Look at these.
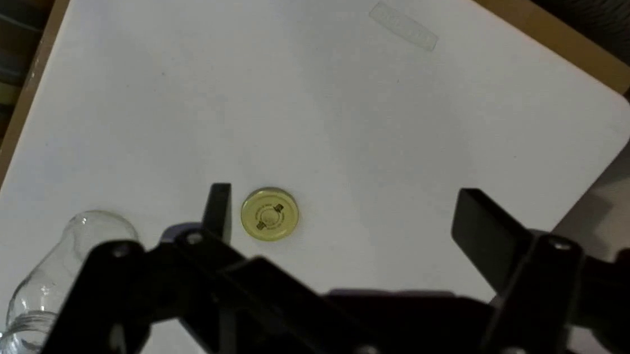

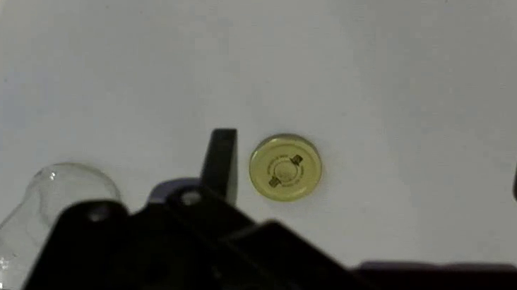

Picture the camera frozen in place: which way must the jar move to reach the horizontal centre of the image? right
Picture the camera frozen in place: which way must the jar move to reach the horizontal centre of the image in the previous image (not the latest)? right
